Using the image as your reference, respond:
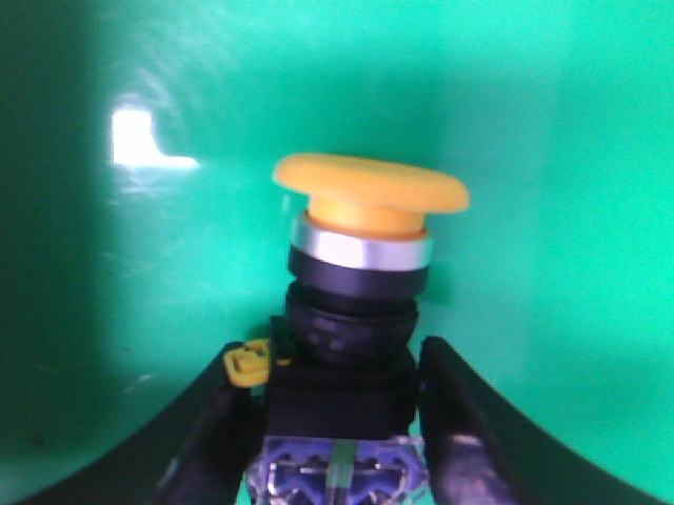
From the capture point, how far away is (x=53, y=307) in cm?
12.1

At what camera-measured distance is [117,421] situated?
0.425ft

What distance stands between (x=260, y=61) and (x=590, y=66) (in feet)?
0.273

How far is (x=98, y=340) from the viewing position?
0.408 feet

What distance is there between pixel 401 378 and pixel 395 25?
0.262ft

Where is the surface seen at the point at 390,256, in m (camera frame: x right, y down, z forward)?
(0.010, 0.003, 0.092)

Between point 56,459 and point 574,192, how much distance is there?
0.488 feet

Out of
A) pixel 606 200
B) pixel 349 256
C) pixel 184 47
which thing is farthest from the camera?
pixel 606 200

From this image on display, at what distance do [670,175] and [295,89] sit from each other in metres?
0.105

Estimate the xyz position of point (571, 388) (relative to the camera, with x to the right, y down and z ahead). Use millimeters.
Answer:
(69, 43, 152)

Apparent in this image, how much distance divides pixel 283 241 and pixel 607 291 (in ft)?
0.304

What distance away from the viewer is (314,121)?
4.84 inches

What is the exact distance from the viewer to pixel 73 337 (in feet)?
0.404

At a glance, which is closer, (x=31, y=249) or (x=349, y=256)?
(x=349, y=256)

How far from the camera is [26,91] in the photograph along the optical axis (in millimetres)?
111

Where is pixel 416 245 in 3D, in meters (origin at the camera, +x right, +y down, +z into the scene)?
(0.015, 0.001, 0.095)

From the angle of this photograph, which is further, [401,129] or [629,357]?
[629,357]

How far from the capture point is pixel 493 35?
12.7 cm

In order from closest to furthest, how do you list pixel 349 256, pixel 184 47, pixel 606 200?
1. pixel 349 256
2. pixel 184 47
3. pixel 606 200

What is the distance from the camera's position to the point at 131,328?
0.411ft

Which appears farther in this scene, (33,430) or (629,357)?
(629,357)

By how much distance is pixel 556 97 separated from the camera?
13.3 centimetres

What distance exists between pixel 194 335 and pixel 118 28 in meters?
0.072
